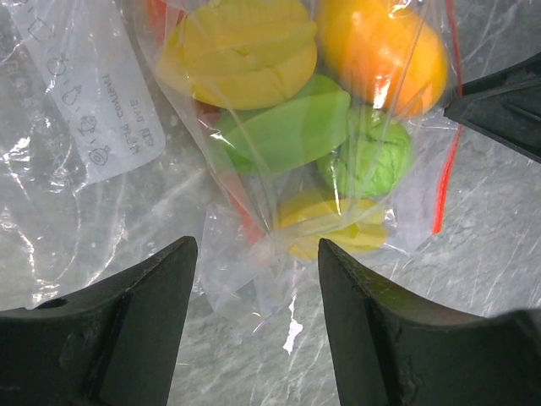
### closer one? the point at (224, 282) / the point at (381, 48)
point at (381, 48)

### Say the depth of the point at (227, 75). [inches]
7.2

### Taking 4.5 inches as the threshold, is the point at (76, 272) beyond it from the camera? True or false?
True

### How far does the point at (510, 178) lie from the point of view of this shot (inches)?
16.1

